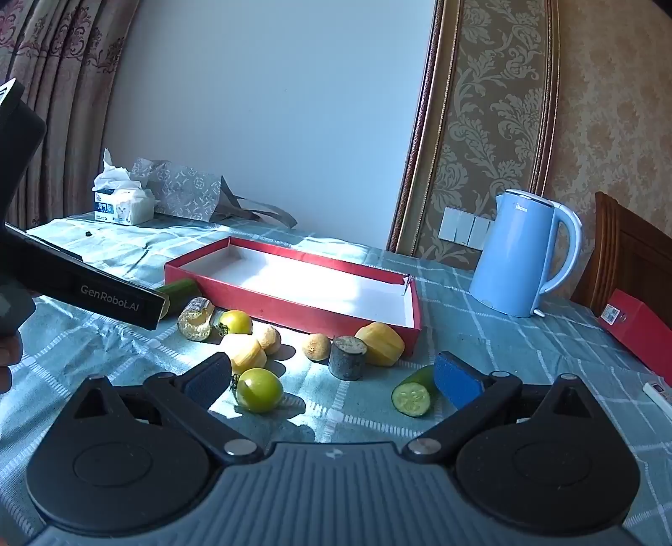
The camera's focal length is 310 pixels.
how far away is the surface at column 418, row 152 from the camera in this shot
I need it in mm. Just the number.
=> 762
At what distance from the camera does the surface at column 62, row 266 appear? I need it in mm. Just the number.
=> 110
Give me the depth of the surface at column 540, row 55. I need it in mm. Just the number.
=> 602
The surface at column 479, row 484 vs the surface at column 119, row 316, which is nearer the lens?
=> surface at column 479, row 484
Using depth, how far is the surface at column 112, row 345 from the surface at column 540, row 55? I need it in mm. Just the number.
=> 1170
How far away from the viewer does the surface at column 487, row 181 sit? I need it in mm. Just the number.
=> 759
